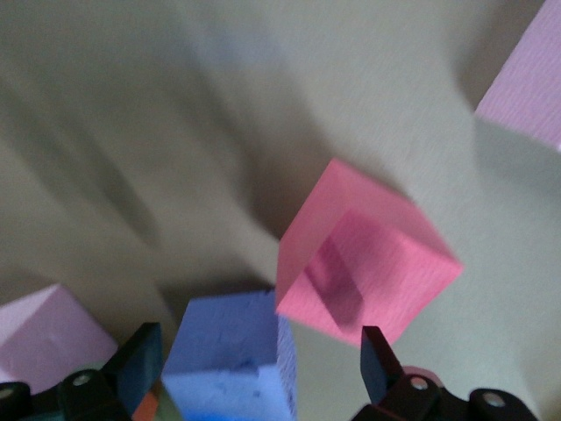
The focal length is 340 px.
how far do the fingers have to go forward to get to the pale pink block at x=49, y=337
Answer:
35 millimeters
